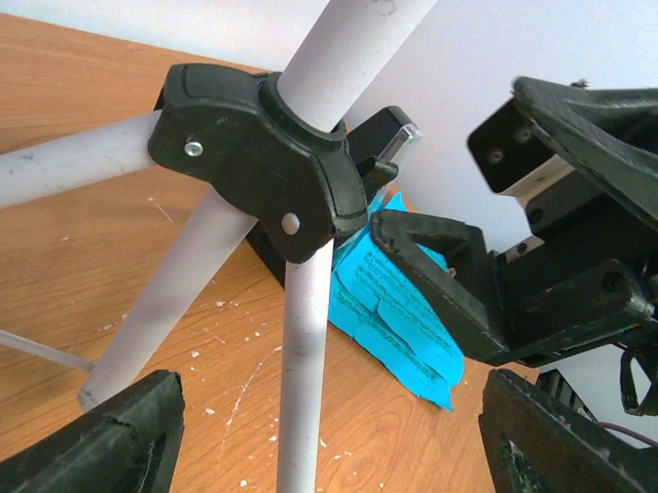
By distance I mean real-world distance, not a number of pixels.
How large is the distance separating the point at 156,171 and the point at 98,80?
135 millimetres

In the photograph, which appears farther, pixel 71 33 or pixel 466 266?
pixel 71 33

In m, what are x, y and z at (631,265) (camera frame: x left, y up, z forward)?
(-0.113, -0.007, 0.147)

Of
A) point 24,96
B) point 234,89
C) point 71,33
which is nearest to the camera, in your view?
point 234,89

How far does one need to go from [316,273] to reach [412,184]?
0.723 meters

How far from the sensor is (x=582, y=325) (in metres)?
0.146

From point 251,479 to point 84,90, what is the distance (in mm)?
410

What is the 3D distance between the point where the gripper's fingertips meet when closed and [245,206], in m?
0.054

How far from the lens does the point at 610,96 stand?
129 mm

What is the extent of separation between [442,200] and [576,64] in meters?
0.298

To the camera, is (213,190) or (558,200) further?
(558,200)

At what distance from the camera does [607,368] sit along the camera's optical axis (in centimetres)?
66.7

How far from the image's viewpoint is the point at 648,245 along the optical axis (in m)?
0.143

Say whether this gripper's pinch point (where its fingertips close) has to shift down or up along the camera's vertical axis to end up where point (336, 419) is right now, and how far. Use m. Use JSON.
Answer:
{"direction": "down", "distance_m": 0.123}

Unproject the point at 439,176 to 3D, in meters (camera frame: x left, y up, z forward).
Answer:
(-0.217, 0.137, 0.767)

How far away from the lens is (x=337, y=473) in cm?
33.5

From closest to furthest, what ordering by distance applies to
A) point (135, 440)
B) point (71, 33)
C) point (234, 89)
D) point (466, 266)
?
1. point (135, 440)
2. point (234, 89)
3. point (466, 266)
4. point (71, 33)

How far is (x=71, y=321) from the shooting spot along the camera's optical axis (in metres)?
0.279

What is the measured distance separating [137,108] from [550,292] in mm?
458

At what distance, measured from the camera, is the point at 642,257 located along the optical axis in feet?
0.476

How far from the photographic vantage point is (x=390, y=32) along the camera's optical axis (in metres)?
0.086

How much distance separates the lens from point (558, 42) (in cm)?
62.3

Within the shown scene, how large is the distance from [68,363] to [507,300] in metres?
0.260

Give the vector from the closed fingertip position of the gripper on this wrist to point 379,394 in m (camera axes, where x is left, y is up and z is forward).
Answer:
(-0.055, -0.119, 0.323)

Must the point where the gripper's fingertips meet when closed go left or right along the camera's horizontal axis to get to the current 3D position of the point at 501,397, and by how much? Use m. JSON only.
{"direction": "right", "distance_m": 0.035}

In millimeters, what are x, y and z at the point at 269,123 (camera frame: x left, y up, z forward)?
(13, 30, 96)
